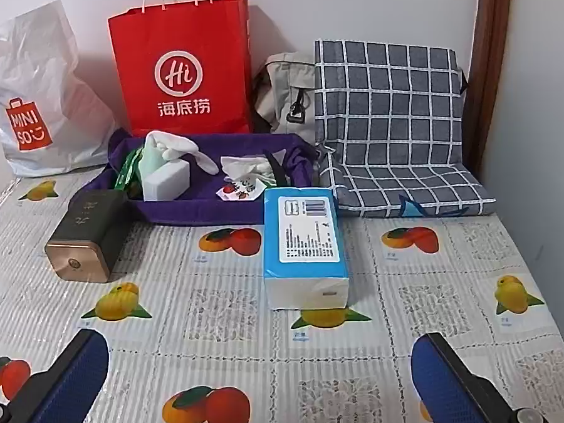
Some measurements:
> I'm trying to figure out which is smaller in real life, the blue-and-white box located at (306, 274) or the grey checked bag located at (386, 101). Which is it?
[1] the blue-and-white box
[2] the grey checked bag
[1] the blue-and-white box
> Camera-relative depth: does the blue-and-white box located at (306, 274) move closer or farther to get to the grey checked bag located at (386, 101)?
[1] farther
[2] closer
[1] farther
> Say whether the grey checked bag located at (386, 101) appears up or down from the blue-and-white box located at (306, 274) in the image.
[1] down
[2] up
[2] up
